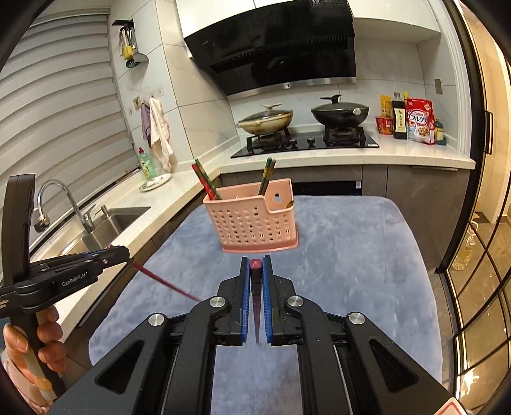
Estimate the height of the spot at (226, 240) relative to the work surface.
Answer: It's 34mm up.
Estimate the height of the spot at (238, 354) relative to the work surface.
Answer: It's 0mm up.
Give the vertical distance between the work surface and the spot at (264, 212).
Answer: Its height is 106mm.
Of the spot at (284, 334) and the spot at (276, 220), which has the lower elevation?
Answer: It's the spot at (276, 220).
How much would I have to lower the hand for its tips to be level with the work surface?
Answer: The drop is 216mm.
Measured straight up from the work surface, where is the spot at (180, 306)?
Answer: It's 0mm up.
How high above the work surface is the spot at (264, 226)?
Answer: It's 70mm up.
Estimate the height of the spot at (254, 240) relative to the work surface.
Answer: Its height is 34mm.
